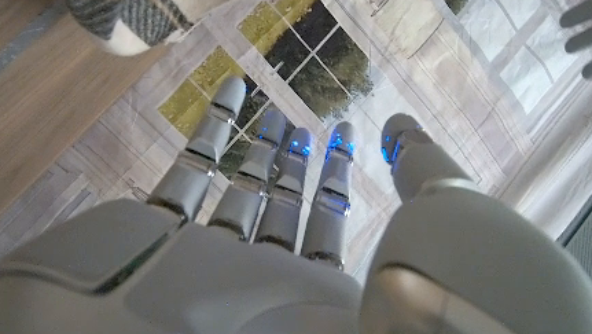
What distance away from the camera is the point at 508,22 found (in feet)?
2.098

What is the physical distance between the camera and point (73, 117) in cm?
43.3

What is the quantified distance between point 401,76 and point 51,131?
584 mm

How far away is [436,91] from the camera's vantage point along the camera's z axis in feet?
2.039

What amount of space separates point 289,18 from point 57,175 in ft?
1.542

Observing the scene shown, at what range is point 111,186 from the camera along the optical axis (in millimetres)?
530

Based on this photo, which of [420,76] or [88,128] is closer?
[88,128]

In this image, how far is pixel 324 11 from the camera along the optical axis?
581 millimetres

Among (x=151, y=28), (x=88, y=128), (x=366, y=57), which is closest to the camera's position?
(x=151, y=28)

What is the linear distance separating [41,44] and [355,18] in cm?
49.0

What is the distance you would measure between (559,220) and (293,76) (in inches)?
27.15

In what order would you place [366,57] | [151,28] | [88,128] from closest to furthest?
[151,28] → [88,128] → [366,57]

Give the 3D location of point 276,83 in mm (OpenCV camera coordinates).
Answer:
(-35, -145, 574)

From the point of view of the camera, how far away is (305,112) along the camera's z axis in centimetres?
58.4

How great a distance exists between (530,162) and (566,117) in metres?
0.130

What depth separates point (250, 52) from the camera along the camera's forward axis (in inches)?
22.22

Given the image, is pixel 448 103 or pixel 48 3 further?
pixel 448 103

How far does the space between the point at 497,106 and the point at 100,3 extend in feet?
2.353

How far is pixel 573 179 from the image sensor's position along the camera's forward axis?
0.702 metres

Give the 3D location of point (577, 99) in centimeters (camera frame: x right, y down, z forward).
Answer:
(64.4, -14.2, 68.8)

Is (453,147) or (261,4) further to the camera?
(453,147)

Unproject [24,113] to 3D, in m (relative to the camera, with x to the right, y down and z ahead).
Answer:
(-0.295, -0.054, 0.339)

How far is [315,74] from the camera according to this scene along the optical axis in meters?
0.583
